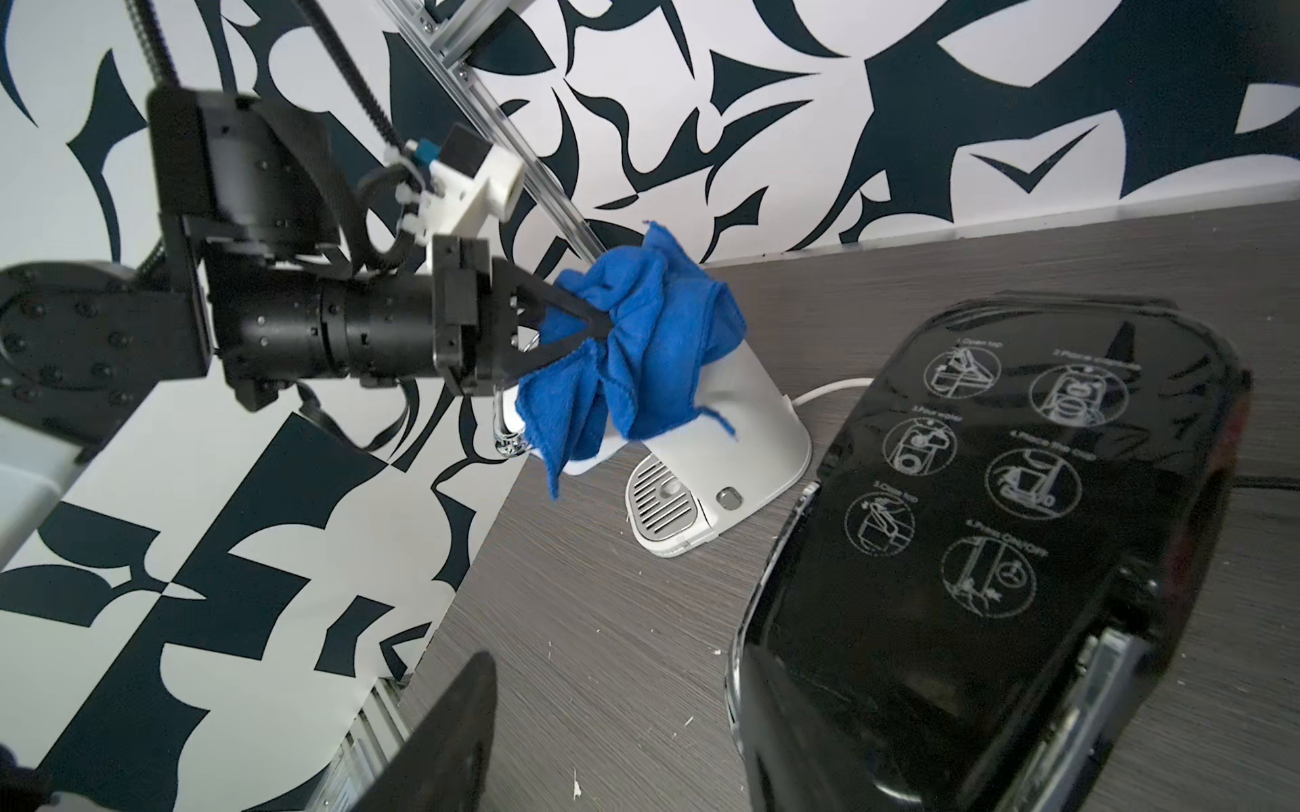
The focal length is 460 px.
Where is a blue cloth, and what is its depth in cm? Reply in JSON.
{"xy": [630, 379], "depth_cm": 27.6}
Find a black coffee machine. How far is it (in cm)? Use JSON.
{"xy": [968, 613], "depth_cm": 13.5}
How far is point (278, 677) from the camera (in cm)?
59.2
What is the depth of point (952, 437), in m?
0.160
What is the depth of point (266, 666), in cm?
58.1
